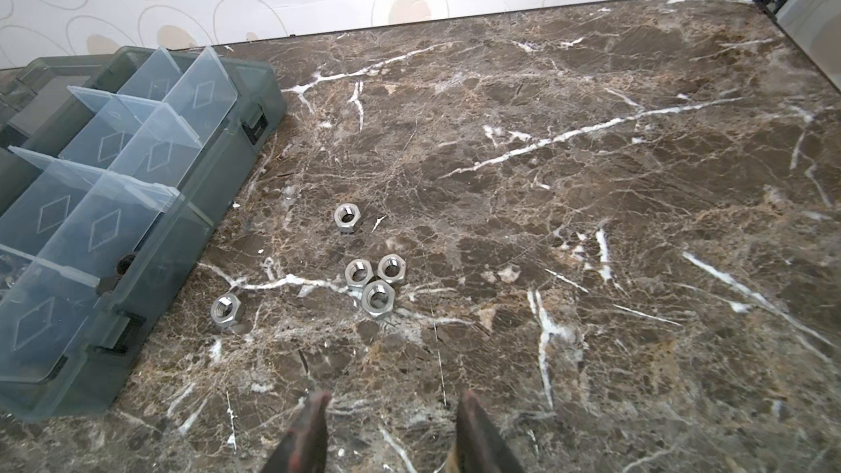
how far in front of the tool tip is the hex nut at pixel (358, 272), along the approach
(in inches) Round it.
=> About 6 in along the axis.
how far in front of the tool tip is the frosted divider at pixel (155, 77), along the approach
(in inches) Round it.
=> About 11 in along the axis.
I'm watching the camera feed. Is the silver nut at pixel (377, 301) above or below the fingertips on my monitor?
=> The silver nut at pixel (377, 301) appears above the fingertips in the 2D image.
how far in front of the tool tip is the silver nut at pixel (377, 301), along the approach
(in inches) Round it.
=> About 5 in along the axis.
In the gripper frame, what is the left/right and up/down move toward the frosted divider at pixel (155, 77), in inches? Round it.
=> Shift 10 in to the left and 3 in up.
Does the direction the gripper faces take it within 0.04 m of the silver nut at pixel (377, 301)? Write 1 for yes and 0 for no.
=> 0
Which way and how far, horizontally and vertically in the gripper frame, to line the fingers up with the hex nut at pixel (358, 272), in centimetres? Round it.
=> To center the hex nut at pixel (358, 272) on the tool axis, the gripper moves 3 cm to the left and 5 cm down.
